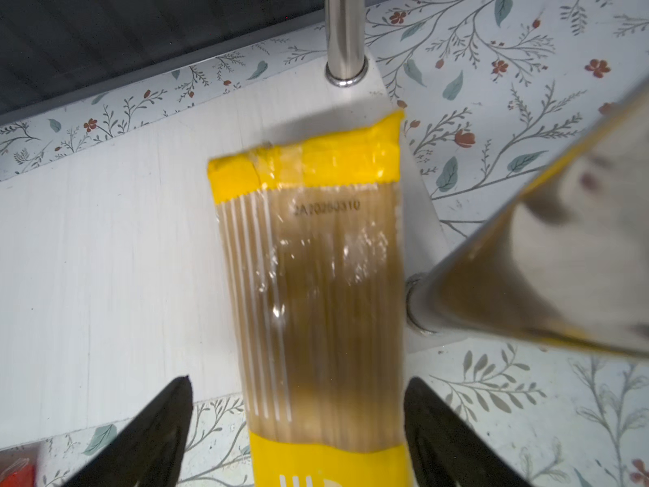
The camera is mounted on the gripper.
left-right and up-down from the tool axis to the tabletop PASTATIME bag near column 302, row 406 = 0.3 cm right; 2.4 cm down
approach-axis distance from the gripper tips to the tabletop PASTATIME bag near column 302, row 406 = 1.1 cm
